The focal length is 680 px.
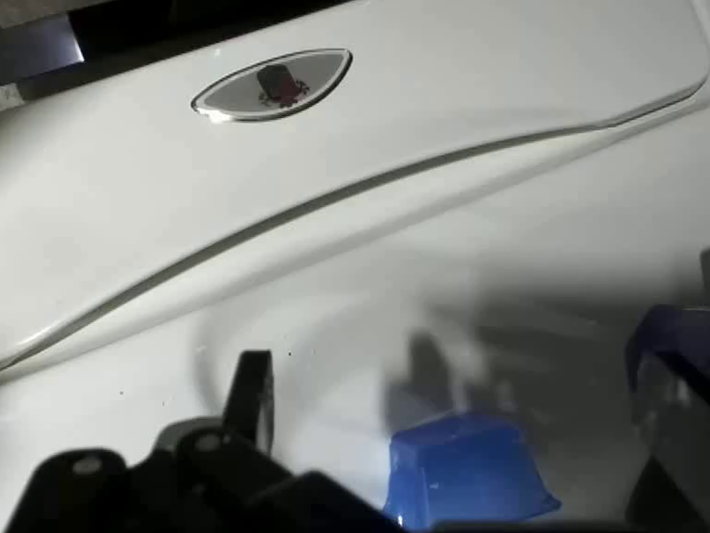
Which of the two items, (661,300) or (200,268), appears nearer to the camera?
(200,268)

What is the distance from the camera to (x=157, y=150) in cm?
36.2

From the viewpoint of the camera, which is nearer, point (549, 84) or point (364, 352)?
point (364, 352)

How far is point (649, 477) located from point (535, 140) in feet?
0.704

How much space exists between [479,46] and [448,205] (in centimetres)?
10.2

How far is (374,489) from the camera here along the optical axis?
14.49 inches

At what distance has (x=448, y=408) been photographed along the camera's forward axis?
1.237 feet

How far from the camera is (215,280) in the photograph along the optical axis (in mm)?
357

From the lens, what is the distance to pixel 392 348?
0.363 metres

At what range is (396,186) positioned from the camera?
387 millimetres

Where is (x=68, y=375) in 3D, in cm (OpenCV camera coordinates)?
(-13.6, 5.2, 31.7)

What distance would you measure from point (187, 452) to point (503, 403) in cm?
30.2

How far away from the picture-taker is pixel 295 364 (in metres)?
0.346

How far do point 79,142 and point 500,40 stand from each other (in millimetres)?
247

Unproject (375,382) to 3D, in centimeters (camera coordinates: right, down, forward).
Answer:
(1.1, 6.2, 36.2)

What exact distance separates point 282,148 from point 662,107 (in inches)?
9.07

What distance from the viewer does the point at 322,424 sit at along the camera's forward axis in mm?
355

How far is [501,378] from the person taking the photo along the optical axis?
1.265 feet

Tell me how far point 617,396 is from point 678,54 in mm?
210

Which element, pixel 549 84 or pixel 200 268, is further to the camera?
pixel 549 84

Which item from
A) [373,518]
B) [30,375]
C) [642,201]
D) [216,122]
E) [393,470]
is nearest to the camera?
[373,518]

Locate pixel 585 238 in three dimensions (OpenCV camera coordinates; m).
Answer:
(0.131, -0.016, 0.395)

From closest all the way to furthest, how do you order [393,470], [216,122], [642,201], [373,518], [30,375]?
[373,518]
[30,375]
[393,470]
[216,122]
[642,201]
